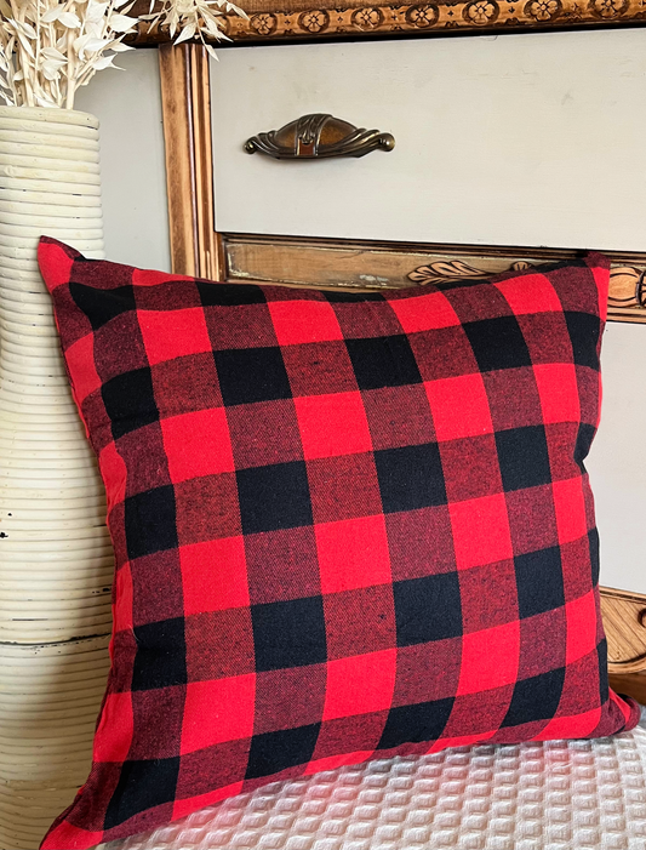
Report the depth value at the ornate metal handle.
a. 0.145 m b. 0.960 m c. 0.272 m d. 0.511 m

b.

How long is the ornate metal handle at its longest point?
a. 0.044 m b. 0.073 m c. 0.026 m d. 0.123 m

d.

